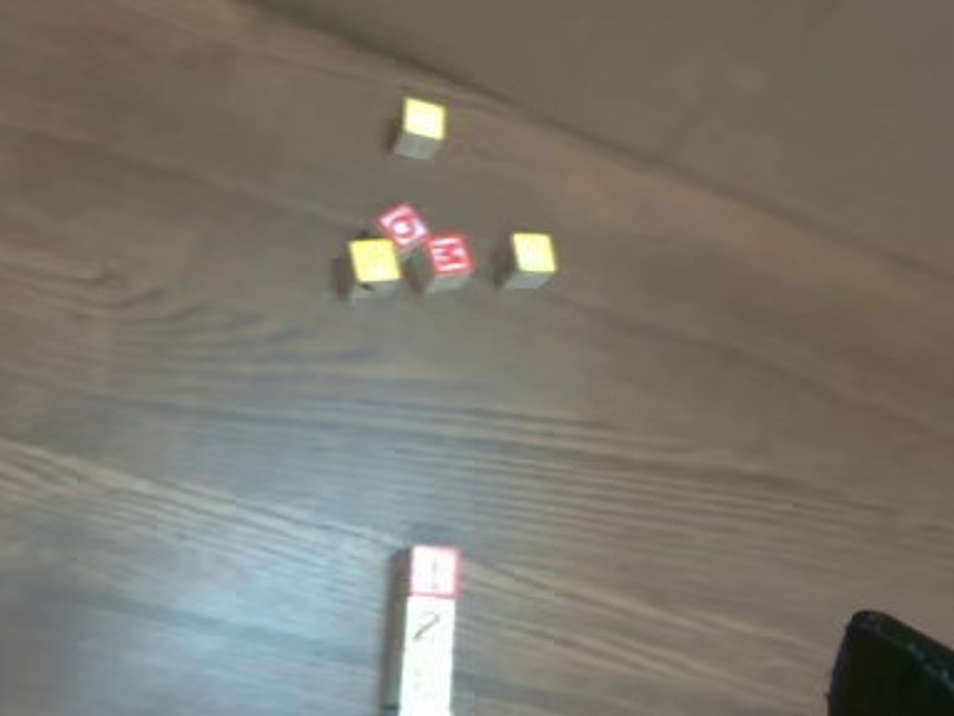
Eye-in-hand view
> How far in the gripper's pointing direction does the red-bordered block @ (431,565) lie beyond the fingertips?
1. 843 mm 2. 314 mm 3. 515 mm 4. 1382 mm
2.
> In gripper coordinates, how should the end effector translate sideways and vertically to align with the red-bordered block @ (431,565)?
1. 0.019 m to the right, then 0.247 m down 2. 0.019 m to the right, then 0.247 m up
1.
